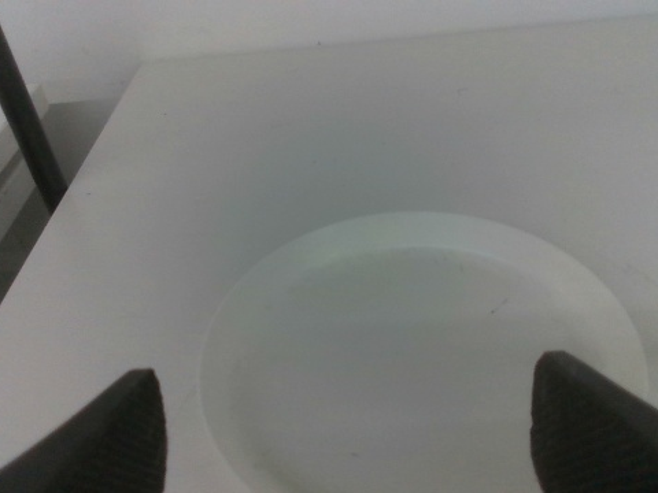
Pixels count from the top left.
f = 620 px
my fingertips and the dark rod: how far apart? (in mm) Answer in JSON.
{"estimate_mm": 355}

